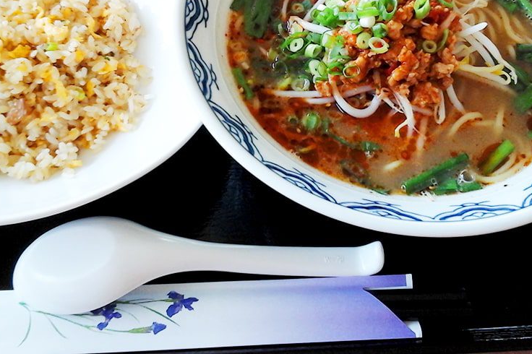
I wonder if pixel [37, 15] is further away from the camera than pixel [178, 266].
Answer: Yes
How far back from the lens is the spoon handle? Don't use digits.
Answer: Thirty-seven centimetres
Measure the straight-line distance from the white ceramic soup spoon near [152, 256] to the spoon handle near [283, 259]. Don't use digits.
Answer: Six centimetres
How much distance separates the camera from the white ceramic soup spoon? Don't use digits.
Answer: Thirty-six centimetres
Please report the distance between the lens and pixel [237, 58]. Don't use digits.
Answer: Forty centimetres
